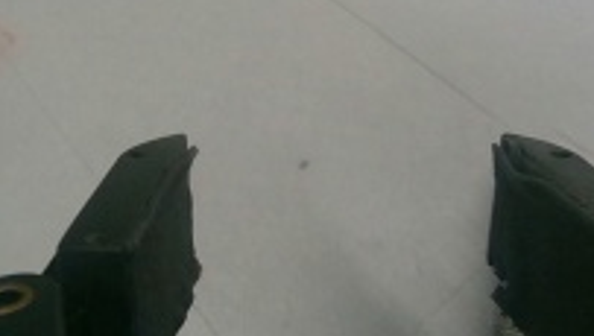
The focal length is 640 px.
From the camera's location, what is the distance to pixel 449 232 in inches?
6.17

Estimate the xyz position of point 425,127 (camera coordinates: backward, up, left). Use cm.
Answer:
(-17.4, 1.1, -3.5)

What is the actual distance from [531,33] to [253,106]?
0.279 feet

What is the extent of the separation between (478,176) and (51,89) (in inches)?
5.03

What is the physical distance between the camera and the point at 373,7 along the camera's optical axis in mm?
200

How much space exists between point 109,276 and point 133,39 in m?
0.14

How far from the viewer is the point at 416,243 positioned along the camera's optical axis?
0.511ft

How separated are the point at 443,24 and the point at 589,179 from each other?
11.9 centimetres

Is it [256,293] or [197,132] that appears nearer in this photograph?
[256,293]

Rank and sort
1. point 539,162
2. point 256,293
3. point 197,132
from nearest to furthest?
point 539,162 < point 256,293 < point 197,132

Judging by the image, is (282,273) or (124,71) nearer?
(282,273)

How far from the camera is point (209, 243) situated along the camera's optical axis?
0.16 m

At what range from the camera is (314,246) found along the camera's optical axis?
6.20 inches

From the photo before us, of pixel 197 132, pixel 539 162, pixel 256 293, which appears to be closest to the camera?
pixel 539 162

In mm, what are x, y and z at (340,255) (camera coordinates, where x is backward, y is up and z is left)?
(-156, -21, -11)

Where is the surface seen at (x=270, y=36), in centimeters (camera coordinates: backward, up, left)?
(-19.7, 4.1, 0.8)

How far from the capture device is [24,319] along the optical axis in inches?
2.53

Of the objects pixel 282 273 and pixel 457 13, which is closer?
pixel 282 273

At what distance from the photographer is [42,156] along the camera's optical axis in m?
0.18

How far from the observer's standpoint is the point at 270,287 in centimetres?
15.3

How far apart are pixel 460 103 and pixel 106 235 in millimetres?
127

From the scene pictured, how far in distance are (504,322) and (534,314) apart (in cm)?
6.0

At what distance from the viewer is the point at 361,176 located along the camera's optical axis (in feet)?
0.55
